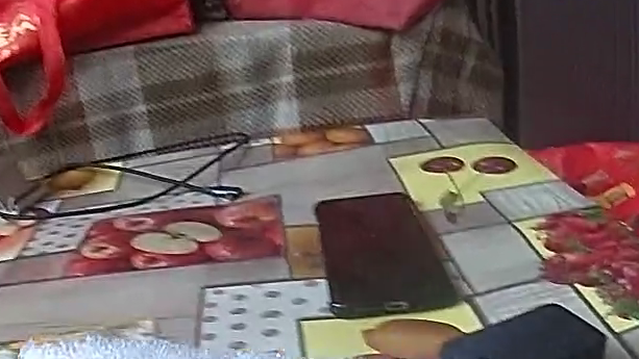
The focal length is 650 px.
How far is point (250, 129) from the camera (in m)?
0.810
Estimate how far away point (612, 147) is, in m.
0.716
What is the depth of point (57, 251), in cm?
50.0
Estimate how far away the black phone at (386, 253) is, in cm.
42.6
